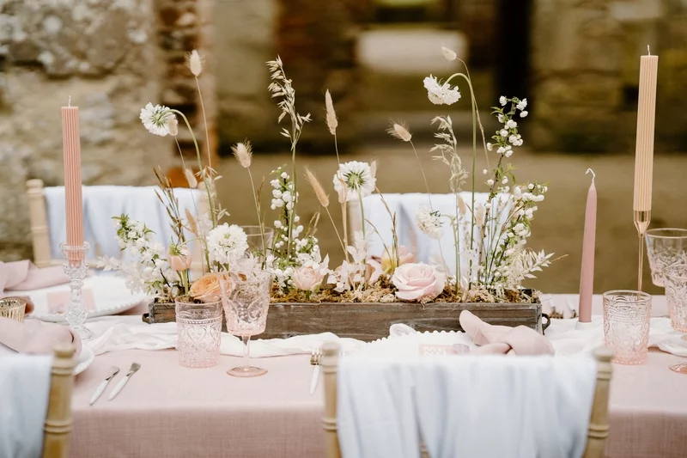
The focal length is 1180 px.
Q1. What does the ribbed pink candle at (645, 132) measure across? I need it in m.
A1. approximately 0.025 metres

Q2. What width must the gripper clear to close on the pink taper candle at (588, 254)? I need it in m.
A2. approximately 0.019 metres

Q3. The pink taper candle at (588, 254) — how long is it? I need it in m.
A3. approximately 0.278 metres

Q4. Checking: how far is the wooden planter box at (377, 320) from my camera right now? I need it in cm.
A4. approximately 212.7 centimetres

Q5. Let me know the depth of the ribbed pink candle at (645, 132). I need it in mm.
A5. approximately 2129 millimetres

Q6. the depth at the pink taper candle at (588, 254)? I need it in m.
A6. approximately 2.166 metres

